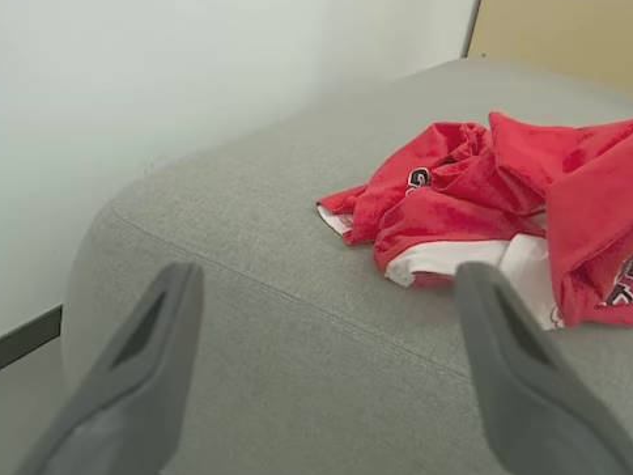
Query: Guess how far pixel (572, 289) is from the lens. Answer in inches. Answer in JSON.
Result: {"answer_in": 15.5}
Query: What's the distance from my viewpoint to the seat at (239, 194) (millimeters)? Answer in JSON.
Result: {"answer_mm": 554}
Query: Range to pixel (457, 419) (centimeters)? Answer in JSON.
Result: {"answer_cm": 41.8}
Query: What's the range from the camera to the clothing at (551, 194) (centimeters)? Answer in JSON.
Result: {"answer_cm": 39.2}
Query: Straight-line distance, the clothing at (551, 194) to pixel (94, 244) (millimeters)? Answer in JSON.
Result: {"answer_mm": 375}
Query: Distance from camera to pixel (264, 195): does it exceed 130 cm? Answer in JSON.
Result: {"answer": false}
